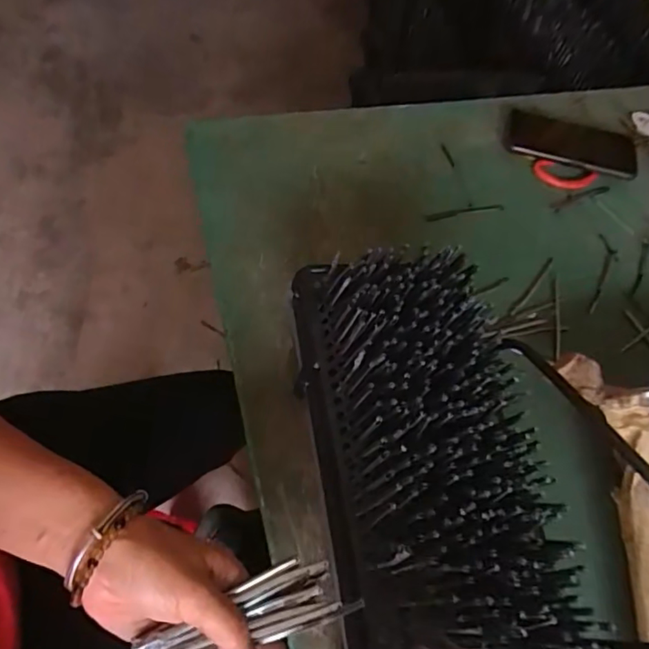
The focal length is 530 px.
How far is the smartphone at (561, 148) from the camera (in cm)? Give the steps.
Opposite edges: (504, 127), (637, 160)
True size across the line of sight ~ 17.5 cm
Size in the image = sqrt((637 - 504)**2 + (160 - 127)**2) = 137 px
Distance from the camera = focal length * true size / size in the image = 530 * 17.5 / 137 = 67.7 cm
